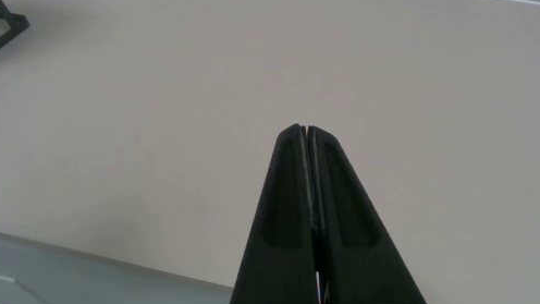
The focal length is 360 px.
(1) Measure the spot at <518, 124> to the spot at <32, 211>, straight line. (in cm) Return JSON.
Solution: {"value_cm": 52.4}
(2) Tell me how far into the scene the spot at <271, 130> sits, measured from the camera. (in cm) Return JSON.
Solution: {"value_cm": 40.3}
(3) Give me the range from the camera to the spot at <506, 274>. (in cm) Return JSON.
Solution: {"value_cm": 29.9}
